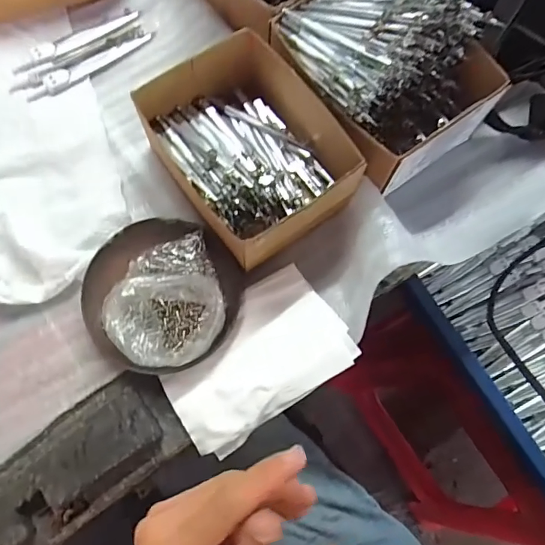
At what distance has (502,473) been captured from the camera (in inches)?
21.95

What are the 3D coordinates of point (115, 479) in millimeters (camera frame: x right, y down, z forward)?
(-111, 146, 342)

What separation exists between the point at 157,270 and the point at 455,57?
29.0 centimetres

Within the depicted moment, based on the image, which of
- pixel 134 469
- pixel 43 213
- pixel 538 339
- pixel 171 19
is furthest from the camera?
pixel 538 339

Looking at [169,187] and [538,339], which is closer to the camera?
[169,187]

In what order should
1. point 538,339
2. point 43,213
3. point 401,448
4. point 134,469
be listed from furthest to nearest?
point 401,448 → point 538,339 → point 43,213 → point 134,469

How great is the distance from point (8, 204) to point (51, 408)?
168 millimetres

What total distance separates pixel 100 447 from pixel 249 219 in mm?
198

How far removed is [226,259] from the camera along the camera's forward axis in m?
0.374

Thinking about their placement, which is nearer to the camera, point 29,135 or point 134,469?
point 134,469

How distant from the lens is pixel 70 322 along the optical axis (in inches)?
14.55

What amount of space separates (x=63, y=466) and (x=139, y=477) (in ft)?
0.170

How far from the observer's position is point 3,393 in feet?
1.153

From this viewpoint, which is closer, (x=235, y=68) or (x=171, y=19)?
(x=235, y=68)

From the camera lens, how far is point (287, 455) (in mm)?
245

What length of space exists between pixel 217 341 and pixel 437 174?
23.1 cm

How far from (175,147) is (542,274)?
0.418m

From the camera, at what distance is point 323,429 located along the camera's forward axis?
0.996 metres

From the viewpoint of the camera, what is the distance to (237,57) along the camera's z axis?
1.247 feet

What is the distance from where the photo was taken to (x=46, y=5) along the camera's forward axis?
17.44 inches

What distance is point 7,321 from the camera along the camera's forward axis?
1.197 ft

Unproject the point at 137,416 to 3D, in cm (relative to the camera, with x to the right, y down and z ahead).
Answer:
(-9.5, 10.1, 33.8)

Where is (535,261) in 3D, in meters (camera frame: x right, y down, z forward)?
(0.293, -0.013, 0.538)
